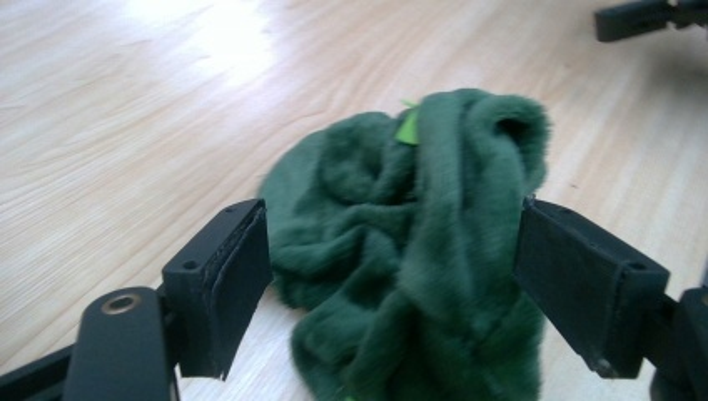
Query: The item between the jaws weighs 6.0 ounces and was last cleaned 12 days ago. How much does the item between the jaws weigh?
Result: 6.0 ounces
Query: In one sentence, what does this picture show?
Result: It shows a rumpled green cloth on a pale wood-grain surface between two black gripper jaws.
Query: Point [283, 147] vs point [324, 348]: is the first one nearer the camera? Answer yes or no.
Result: no
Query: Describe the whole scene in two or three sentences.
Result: A crumpled dark green cloth with a fuzzy texture sits on a light wood-grain surface, with a small bright green tab sticking out near its top. Black gripper jaws are on either side of it in the foreground. Part of another black object shows in the top right corner, and bright light reflects off the surface at the upper left.
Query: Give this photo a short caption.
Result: Green cloth between black gripper jaws
Query: Looking at this photo, would you say the cloth at [418, 251] is nearer to the camera than point [182, 228]? Answer yes or no.
Result: yes
